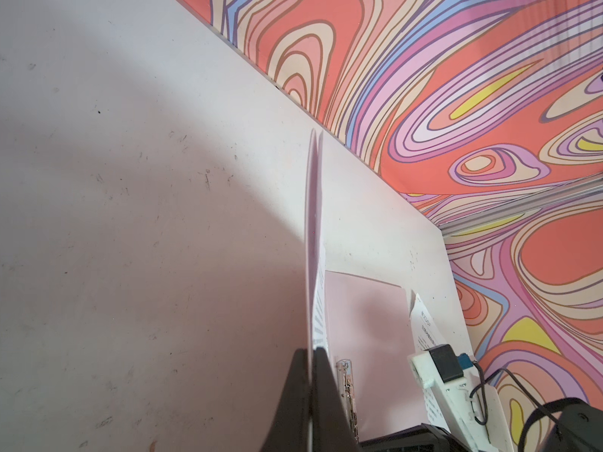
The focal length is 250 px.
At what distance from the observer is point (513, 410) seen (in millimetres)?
652

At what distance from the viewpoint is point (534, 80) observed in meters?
0.45

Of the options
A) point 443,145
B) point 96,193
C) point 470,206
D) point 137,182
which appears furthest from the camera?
point 470,206

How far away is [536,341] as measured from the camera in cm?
65.6

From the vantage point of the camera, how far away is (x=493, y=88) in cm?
45.8

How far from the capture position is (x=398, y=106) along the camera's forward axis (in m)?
0.48

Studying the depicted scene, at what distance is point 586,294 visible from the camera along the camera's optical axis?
61.7 cm

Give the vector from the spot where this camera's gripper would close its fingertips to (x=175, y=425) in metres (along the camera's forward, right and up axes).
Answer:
(0.084, -0.088, -0.081)

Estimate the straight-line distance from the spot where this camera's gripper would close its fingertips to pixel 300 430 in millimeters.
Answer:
34

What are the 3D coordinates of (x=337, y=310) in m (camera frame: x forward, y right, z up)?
(0.338, 0.048, -0.106)

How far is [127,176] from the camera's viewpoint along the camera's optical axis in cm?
20.5

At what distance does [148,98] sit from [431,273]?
673mm

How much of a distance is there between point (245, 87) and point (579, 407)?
46.7 cm

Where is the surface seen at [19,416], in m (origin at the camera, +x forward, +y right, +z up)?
(0.134, -0.146, -0.092)

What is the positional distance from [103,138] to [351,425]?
1.189ft

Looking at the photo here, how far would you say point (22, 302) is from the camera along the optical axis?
0.15 m

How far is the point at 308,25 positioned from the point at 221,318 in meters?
0.39

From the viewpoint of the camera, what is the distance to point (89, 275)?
0.17 m

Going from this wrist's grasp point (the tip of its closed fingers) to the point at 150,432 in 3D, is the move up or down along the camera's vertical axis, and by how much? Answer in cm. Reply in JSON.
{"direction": "down", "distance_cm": 7.7}

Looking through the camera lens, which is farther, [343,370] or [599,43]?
[599,43]

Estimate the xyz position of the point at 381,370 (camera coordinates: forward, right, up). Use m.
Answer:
(0.369, 0.118, -0.197)

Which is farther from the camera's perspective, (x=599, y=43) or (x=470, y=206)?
(x=470, y=206)

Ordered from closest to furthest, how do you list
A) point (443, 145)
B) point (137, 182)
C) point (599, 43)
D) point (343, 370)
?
point (137, 182)
point (343, 370)
point (599, 43)
point (443, 145)

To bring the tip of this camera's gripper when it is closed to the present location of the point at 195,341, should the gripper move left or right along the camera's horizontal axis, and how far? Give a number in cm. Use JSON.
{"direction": "left", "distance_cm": 8.5}

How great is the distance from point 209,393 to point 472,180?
0.77 m

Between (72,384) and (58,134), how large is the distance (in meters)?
0.16
